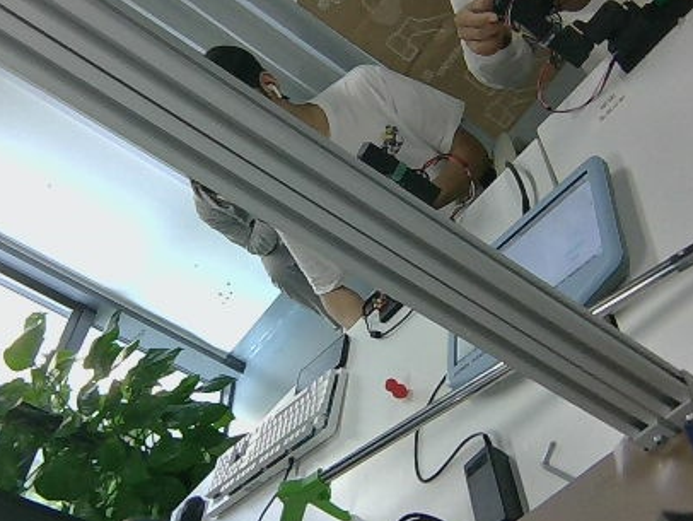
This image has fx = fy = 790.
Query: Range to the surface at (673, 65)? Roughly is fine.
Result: That's 3 feet.
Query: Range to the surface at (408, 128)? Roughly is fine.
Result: That's 5 feet.
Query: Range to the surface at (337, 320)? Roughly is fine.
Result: That's 6 feet.
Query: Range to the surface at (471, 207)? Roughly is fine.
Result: That's 4 feet.
